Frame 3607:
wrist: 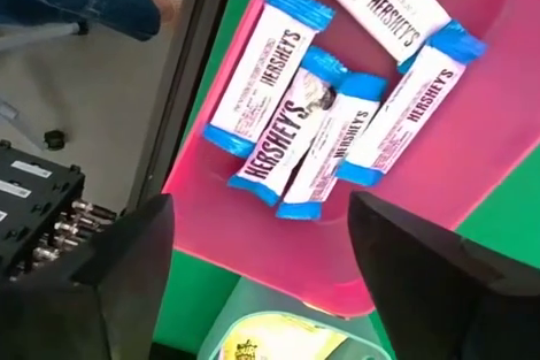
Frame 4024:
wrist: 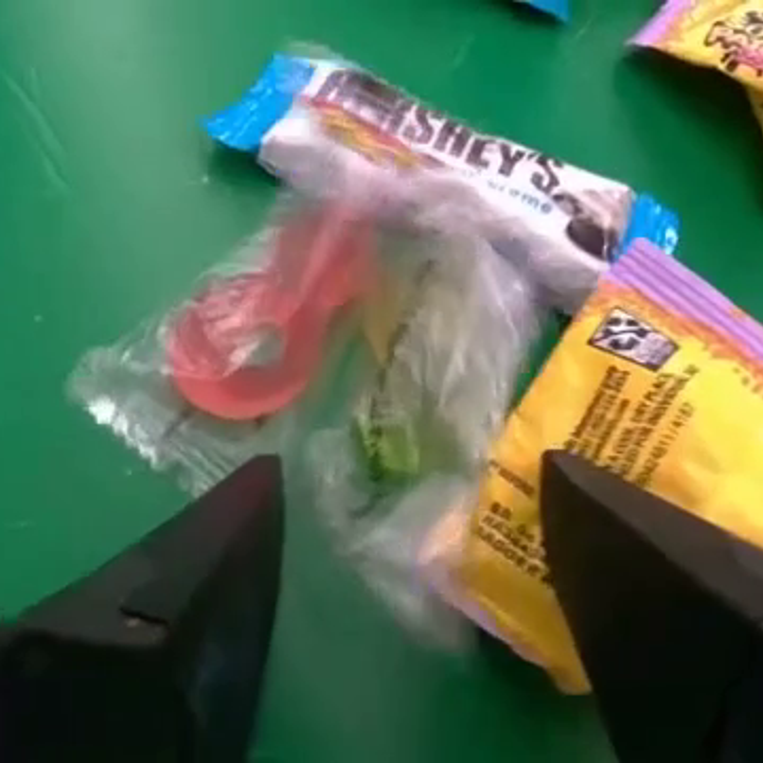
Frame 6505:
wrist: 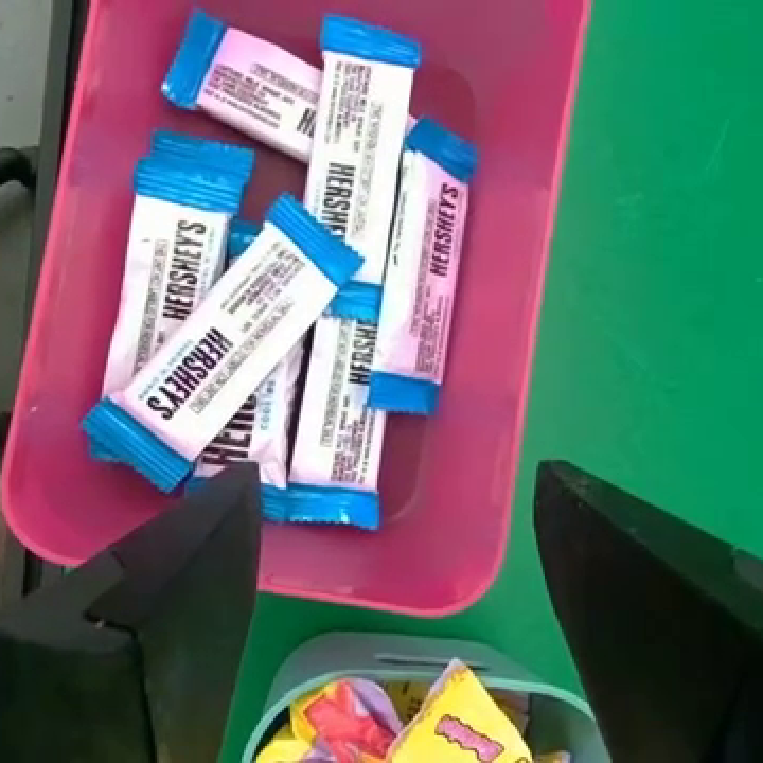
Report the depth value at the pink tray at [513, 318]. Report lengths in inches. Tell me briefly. 7.6 in from the camera.
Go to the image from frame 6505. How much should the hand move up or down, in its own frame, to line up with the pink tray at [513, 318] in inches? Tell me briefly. A correction of 0.1 in up.
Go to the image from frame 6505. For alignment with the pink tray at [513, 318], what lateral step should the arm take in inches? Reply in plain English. 1.5 in to the right to line up with the pink tray at [513, 318].
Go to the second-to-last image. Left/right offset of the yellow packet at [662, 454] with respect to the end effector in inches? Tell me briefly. 1.4 in to the right, roughly.
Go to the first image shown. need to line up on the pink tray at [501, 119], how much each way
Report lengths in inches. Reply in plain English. 4.3 in to the right and 0.5 in up to line up with the pink tray at [501, 119].
